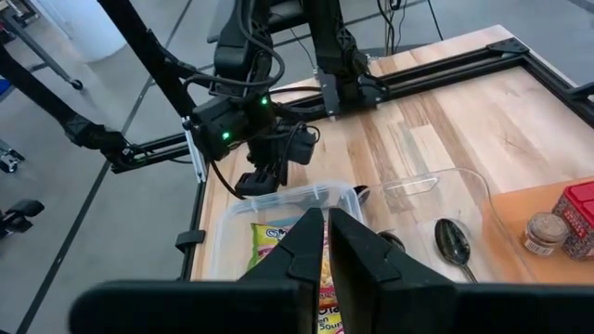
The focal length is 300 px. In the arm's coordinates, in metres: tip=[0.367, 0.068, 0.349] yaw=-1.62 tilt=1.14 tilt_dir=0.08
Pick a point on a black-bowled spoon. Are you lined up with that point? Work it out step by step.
Black-bowled spoon: pixel (450, 237)
Going straight down, the gripper lands: below the image
Gap right in the image ≈ 0.120 m
Gap up in the image ≈ 0.162 m
Image right, in the arm's axes = (cos(yaw), sin(yaw)) = (cos(-1.62), sin(-1.62)) = (-0.049, -0.999)
Image up, in the arm's axes = (-sin(yaw), cos(yaw)) = (0.999, -0.049)
Move = gap right * image right + gap up * image up = 0.120 * (-0.049, -0.999) + 0.162 * (0.999, -0.049) = (0.156, -0.128) m
Goal = tip + move = (0.367, 0.068) + (0.156, -0.128) = (0.523, -0.060) m
Distance to move = sqrt(0.156^2 + (-0.128)^2) = 0.202 m
Lined up (within 0.02 m)? 0.202 >= 0.02, so no
